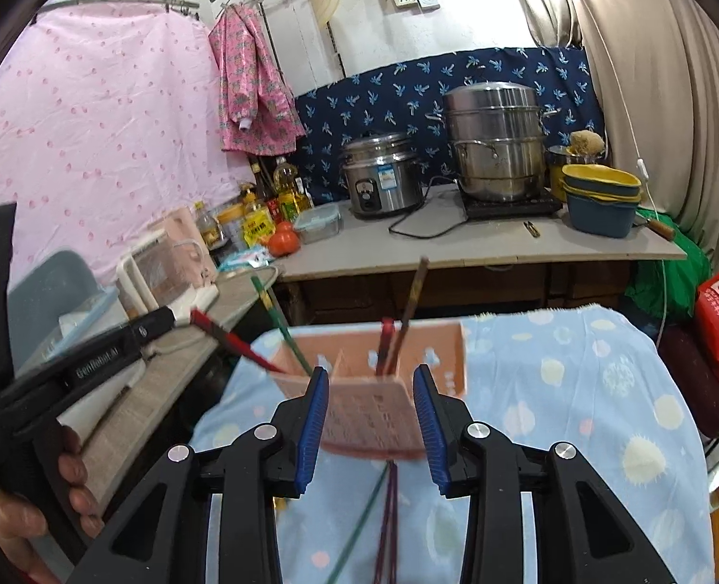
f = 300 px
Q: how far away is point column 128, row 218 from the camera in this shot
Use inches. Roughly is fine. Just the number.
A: 26
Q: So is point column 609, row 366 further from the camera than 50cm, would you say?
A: No.
